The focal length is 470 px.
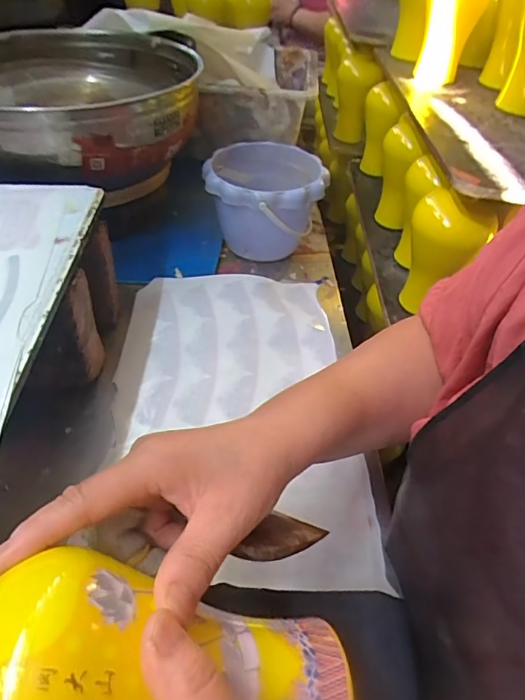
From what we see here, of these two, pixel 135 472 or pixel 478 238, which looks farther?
pixel 478 238

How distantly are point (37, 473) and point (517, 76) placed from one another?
77.3 centimetres

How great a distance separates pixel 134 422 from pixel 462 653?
1.018 ft

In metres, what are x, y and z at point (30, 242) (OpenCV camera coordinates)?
(-0.206, -0.095, 0.417)

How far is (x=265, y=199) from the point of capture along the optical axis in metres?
0.542

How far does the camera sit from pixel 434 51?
710 mm

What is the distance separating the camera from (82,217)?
44.6cm

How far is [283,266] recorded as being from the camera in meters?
0.649

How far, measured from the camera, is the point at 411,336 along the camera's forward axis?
378 millimetres

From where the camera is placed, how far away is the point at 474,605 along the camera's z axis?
22.7 centimetres

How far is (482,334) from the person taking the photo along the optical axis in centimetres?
27.8

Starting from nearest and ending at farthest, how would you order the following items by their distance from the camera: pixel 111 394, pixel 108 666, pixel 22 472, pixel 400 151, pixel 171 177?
1. pixel 108 666
2. pixel 22 472
3. pixel 111 394
4. pixel 171 177
5. pixel 400 151

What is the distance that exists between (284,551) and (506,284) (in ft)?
0.623

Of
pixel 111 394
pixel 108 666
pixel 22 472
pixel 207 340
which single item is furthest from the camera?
pixel 207 340

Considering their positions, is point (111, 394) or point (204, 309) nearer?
point (111, 394)

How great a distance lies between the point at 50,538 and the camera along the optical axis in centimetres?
20.8

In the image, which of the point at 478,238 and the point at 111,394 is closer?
the point at 111,394

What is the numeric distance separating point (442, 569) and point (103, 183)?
20.78 inches

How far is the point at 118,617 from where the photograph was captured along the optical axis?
0.184m

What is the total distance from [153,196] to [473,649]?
612 millimetres

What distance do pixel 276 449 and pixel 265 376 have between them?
24.2cm

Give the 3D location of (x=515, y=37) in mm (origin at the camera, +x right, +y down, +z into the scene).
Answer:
(382, -472, 712)

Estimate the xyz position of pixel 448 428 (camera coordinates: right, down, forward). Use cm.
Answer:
(11.0, 4.6, 27.9)
